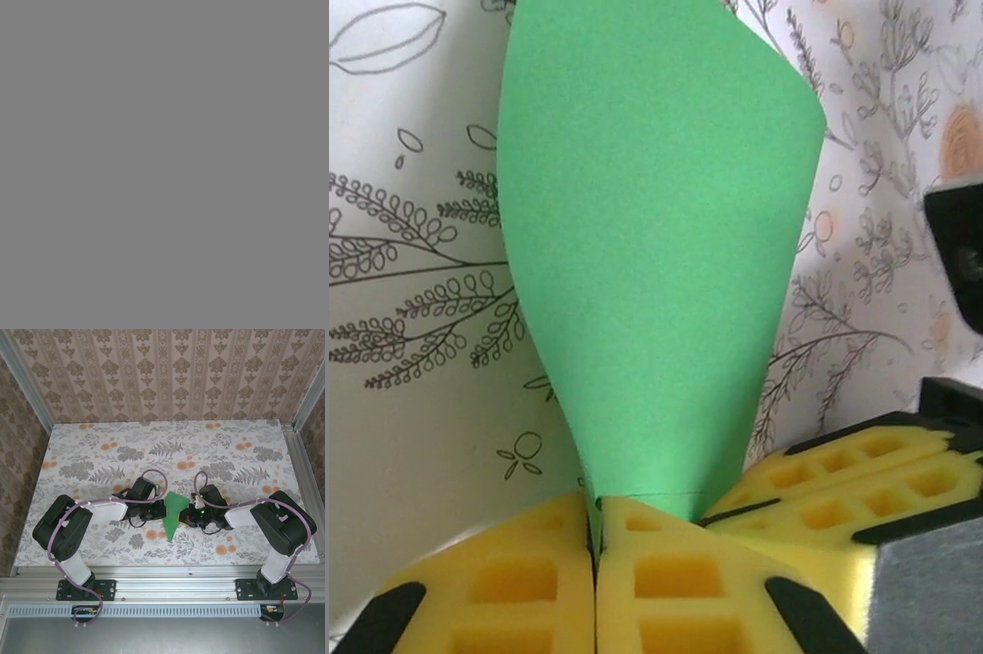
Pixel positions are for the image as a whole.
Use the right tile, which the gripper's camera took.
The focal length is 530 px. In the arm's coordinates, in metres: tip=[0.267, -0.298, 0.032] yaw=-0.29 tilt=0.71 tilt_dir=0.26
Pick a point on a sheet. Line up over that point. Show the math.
Sheet: pixel (655, 273)
Spot straight below the gripper: (543, 490)
Gap right in the image ≈ 0.025 m
Gap up in the image ≈ 0.044 m
Image right, in the arm's axes = (cos(yaw), sin(yaw)) = (cos(-0.29), sin(-0.29)) = (0.958, -0.286)
Image up, in the arm's axes = (-sin(yaw), cos(yaw)) = (0.286, 0.958)
Move = gap right × image right + gap up × image up = 0.025 × (0.958, -0.286) + 0.044 × (0.286, 0.958) = (0.037, 0.035) m
New position = tip + move = (0.267, -0.298) + (0.037, 0.035) = (0.304, -0.263) m
Length of the move = √(0.037² + 0.035²) = 0.051 m
Lined up already (within 0.02 m)? 0.051 ≥ 0.02, so no
